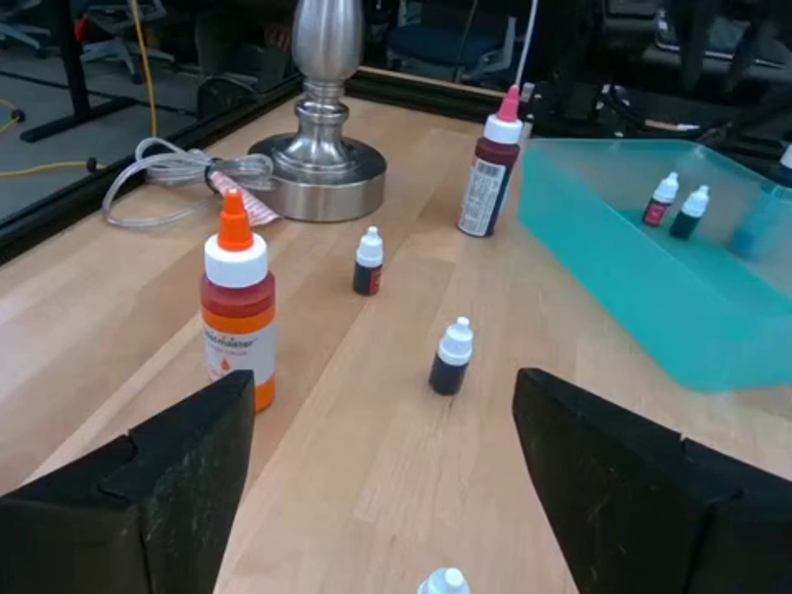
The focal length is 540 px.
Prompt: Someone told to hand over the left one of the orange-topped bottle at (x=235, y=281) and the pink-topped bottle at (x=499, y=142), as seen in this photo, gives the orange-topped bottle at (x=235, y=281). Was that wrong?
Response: No.

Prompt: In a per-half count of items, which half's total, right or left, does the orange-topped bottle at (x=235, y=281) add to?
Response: Left.

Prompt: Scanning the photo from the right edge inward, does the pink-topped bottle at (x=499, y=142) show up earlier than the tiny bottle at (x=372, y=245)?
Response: Yes.

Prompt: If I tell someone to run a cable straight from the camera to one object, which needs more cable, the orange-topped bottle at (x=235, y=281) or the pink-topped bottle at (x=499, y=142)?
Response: The pink-topped bottle.

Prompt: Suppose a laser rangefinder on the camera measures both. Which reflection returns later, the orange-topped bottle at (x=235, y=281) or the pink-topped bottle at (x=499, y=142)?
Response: The pink-topped bottle.

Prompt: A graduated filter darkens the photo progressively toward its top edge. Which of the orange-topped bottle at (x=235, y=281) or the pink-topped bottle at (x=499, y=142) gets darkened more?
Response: The pink-topped bottle.

